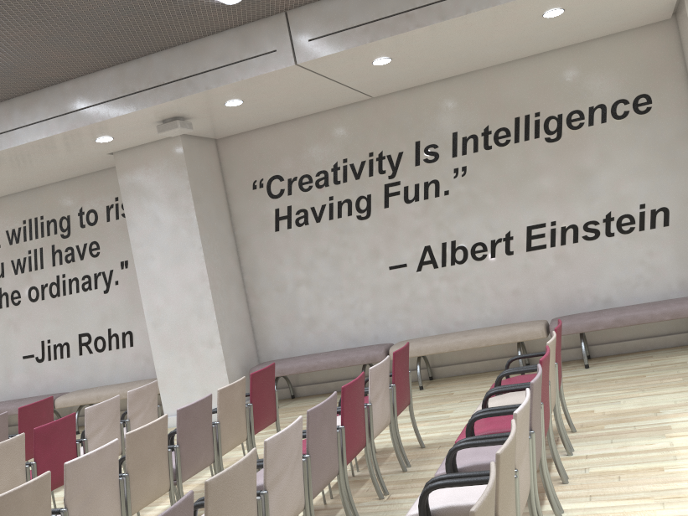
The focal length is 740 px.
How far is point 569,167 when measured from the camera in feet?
27.4

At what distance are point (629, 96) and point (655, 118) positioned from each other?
369mm

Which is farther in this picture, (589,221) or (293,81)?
(589,221)

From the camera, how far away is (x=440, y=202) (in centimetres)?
888

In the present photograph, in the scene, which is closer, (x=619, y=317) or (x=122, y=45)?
(x=122, y=45)

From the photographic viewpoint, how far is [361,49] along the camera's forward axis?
675cm

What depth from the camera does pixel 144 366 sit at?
10.5m

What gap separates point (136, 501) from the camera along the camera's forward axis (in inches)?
184

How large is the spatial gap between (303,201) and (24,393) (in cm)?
534

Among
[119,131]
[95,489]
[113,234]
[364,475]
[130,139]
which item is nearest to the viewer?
[95,489]

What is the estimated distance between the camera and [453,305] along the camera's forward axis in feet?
29.3

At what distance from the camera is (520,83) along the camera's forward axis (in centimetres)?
846

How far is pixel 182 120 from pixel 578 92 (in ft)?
14.5

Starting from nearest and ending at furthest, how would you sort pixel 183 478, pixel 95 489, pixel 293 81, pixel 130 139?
pixel 95 489 → pixel 183 478 → pixel 293 81 → pixel 130 139

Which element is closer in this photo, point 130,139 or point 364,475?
point 364,475

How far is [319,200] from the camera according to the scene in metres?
9.41

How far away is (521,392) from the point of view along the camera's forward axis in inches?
206

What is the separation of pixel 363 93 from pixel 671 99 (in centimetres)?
342

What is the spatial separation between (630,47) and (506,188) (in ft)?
6.67

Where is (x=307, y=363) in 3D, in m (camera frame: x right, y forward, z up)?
(-0.44, 9.01, -1.28)

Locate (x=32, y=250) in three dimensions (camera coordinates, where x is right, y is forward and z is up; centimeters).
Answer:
(-455, 1101, 11)

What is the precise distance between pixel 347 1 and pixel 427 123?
254cm

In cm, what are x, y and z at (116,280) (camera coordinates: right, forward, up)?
(-319, 1055, -31)
